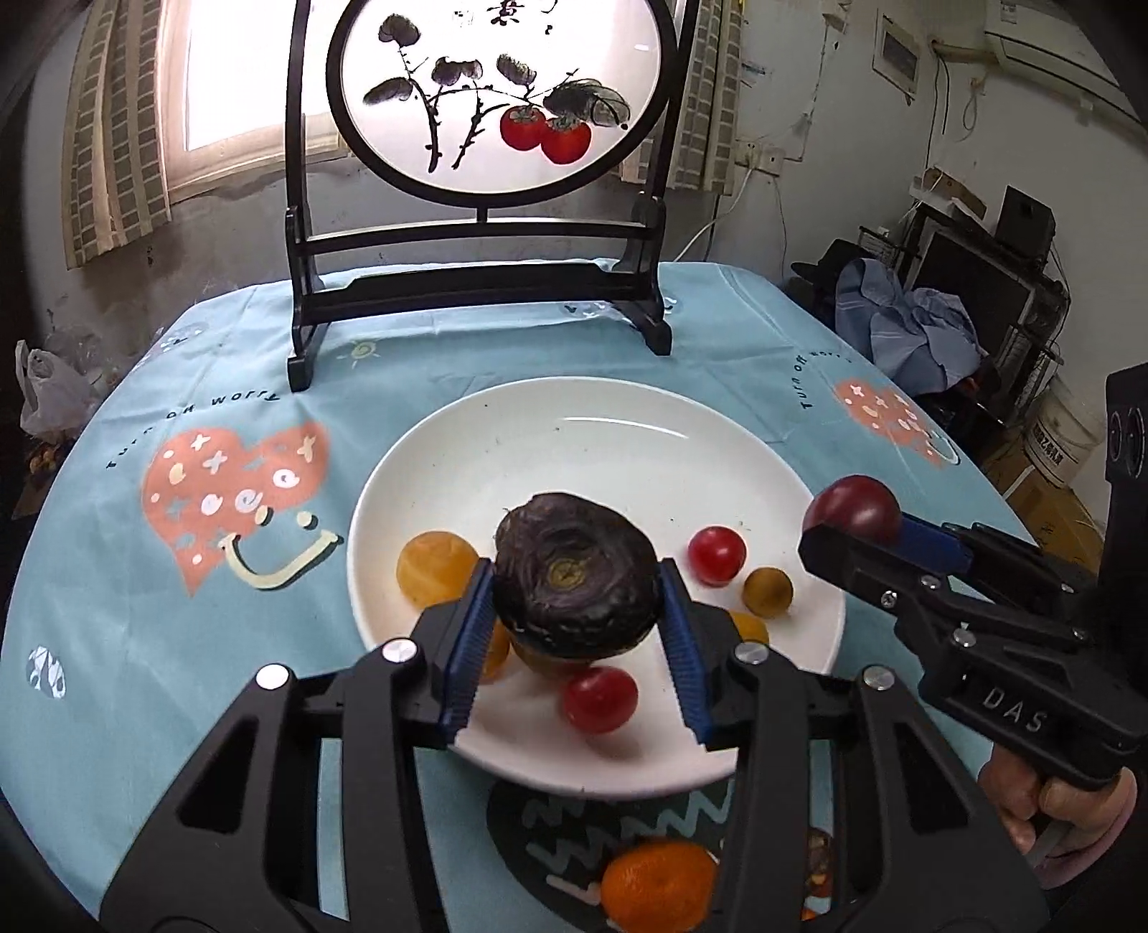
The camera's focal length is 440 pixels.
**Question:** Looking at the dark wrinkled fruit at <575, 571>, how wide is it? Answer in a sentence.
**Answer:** The breadth of the dark wrinkled fruit at <575, 571> is about 4.2 centimetres.

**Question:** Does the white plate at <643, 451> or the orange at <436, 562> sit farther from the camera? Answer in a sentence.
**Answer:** Out of the white plate at <643, 451> and the orange at <436, 562>, the one further from the camera is the white plate.

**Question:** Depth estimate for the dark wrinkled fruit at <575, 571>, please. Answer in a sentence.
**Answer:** The camera is separated from the dark wrinkled fruit at <575, 571> by 10.8 centimetres.

